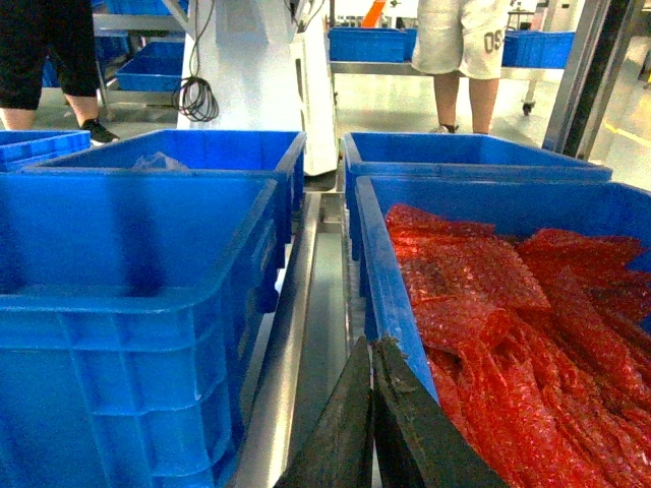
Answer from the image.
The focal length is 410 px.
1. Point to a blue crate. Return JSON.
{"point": [488, 215]}
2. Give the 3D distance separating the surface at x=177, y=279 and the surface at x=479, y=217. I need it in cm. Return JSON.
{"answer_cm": 42.7}
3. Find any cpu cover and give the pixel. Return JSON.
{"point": null}
